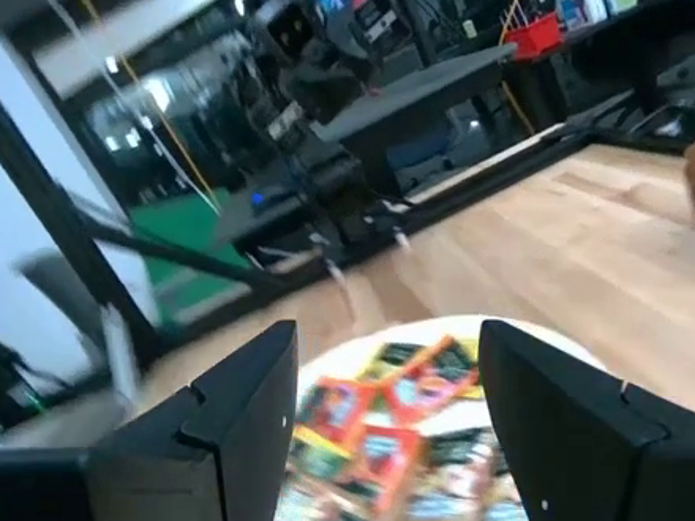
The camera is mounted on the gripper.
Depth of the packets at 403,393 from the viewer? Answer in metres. 0.403
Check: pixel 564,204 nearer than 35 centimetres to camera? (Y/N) N
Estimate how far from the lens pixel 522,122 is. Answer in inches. 123.4
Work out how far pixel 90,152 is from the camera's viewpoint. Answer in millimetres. 3631
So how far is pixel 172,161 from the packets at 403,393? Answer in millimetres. 3696
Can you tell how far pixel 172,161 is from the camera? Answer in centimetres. 374.9
